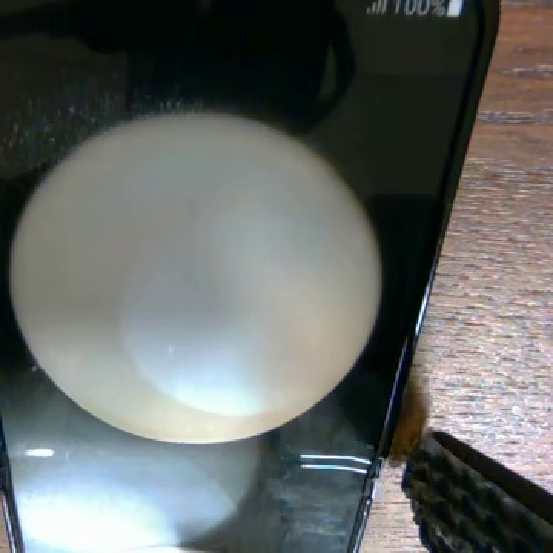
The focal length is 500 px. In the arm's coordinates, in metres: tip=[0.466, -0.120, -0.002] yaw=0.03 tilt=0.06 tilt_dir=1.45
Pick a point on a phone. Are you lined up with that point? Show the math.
Phone: at (351, 71)
Going straight down, the gripper lands at: (201, 453)
Gap right in the picture ≈ 0.019 m
Gap up in the picture ≈ 0.067 m
Picture right, in the arm's axes = (cos(yaw), sin(yaw)) = (cos(0.03), sin(0.03)) = (1.000, 0.030)
Picture up, in the arm's axes = (-sin(yaw), cos(yaw)) = (-0.030, 1.000)
Move = gap right × picture right + gap up × picture up = 0.019 × (1.000, 0.030) + 0.067 × (-0.030, 1.000) = (0.017, 0.068) m
Goal = tip + move = (0.466, -0.120) + (0.017, 0.068) = (0.483, -0.052) m
Distance to move = √(0.017² + 0.068²) = 0.070 m
Lined up (within 0.02 m)? 0.070 ≥ 0.02, so no
